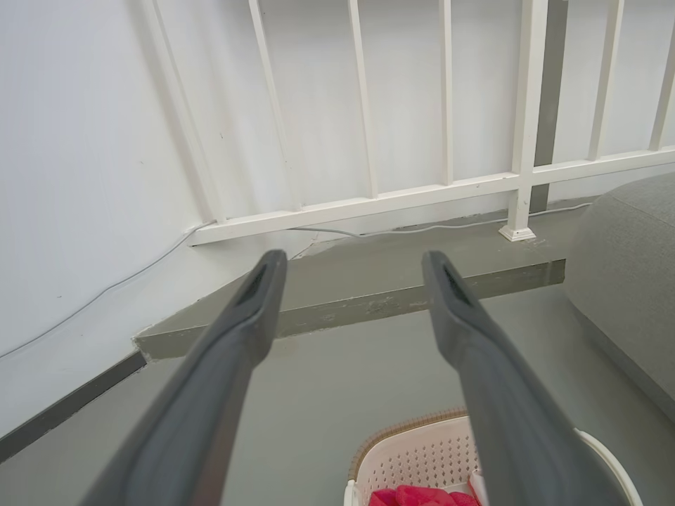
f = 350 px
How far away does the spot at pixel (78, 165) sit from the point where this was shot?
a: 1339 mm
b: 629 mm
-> b
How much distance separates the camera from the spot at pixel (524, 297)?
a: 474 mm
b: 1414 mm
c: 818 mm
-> c
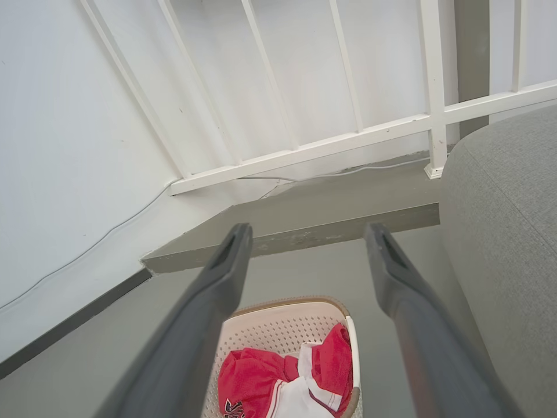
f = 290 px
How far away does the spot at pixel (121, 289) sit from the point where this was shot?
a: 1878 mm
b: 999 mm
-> b
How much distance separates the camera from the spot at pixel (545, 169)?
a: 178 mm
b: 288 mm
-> b
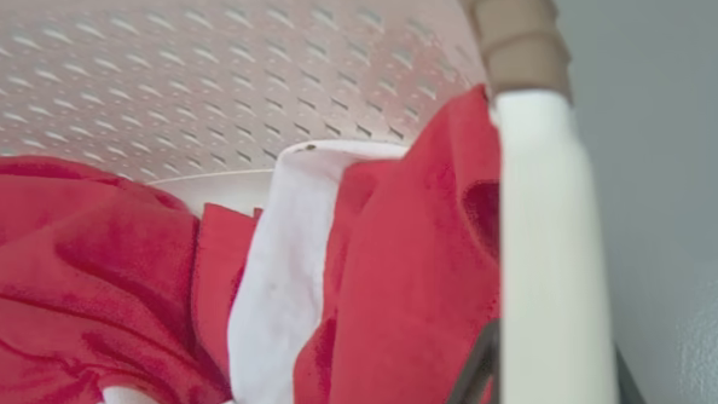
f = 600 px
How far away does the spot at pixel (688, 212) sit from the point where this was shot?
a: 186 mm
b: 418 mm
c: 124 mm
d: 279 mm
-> a
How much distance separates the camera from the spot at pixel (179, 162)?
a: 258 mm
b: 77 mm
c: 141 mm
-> a
